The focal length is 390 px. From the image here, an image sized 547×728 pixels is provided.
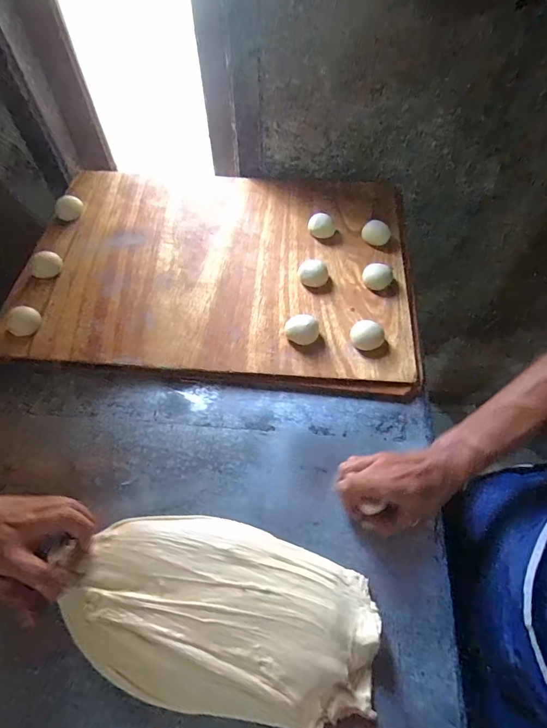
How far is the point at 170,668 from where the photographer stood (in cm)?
35.9

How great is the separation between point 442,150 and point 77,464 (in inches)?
30.31

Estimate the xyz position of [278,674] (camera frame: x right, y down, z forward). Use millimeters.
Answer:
(5, 279, 353)

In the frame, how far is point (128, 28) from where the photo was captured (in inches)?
27.21

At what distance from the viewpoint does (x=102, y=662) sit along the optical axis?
37.3 cm

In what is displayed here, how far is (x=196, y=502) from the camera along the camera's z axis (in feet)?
1.514

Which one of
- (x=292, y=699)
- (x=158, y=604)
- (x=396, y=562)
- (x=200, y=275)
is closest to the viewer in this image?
(x=292, y=699)

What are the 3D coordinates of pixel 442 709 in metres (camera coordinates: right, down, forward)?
(0.154, 0.317, 0.361)

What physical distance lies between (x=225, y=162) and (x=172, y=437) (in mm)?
575

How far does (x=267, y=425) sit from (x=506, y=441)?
0.269 m

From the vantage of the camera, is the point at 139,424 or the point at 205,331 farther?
the point at 205,331

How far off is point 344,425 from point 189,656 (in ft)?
0.960

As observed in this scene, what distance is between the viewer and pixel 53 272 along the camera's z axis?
0.628 metres

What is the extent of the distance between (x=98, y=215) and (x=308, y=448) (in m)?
0.560

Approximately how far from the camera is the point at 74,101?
764 millimetres

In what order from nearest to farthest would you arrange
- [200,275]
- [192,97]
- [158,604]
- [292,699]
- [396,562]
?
[292,699]
[158,604]
[396,562]
[200,275]
[192,97]

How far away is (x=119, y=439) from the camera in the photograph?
0.497 m

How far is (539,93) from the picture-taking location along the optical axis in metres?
0.571

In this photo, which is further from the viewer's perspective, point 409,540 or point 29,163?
point 29,163

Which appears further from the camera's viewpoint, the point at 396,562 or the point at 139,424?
the point at 139,424

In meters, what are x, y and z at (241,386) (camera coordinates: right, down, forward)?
(-0.044, 0.031, 0.539)

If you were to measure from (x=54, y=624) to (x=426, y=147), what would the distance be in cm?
86.6

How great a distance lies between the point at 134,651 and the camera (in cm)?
36.8
